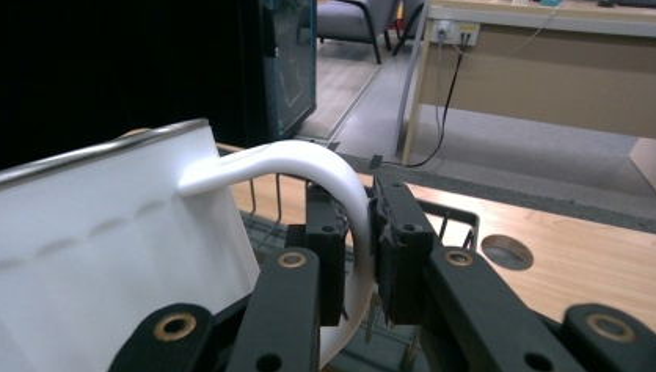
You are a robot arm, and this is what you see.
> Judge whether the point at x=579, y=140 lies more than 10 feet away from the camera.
no
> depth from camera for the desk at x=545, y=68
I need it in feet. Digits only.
4.3
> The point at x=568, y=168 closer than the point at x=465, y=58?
no
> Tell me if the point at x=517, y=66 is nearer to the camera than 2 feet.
no
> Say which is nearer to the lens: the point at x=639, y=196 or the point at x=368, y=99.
point at x=639, y=196
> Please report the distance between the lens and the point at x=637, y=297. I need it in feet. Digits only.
1.0
